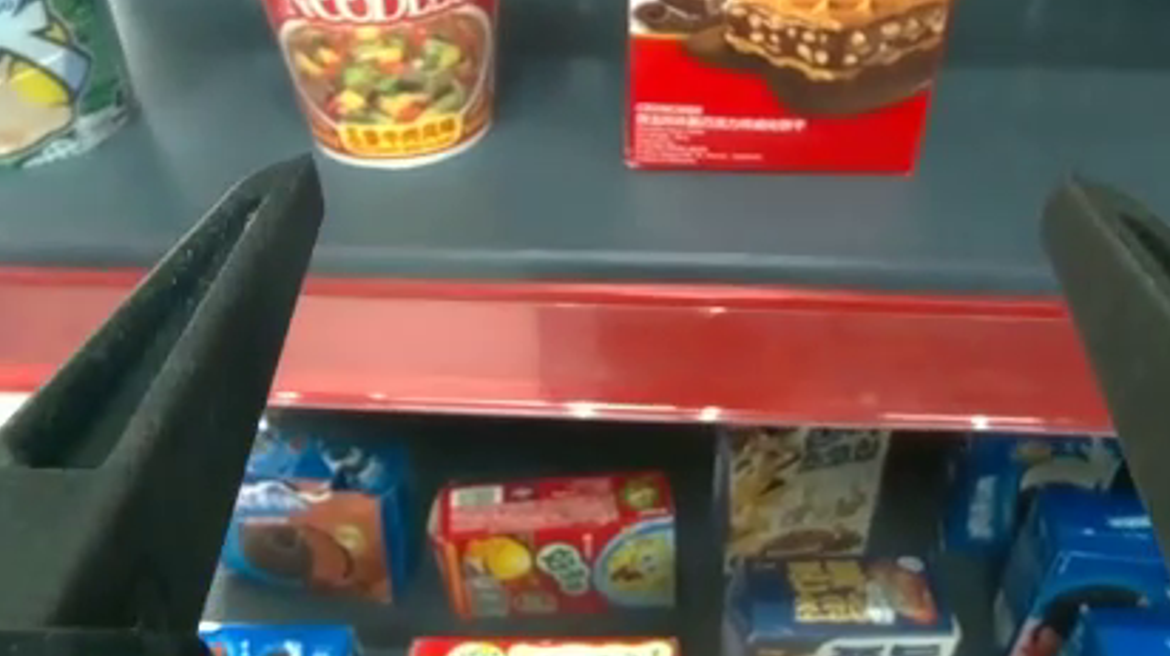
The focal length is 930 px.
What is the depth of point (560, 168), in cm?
31.4
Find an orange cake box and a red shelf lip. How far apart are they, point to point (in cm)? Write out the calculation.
Orange cake box: pixel (555, 546), depth ~ 59.1 cm
Red shelf lip: pixel (694, 353), depth ~ 27.3 cm
Offset across the image ~ 17.0 cm
Depth offset = 59.1 - 27.3 = 31.8 cm
Total distance = sqrt(offset across the image**2 + depth offset**2) = sqrt(17.0**2 + 31.8**2) = 36.1 cm
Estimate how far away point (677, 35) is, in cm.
28.5
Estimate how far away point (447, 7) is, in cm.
28.4
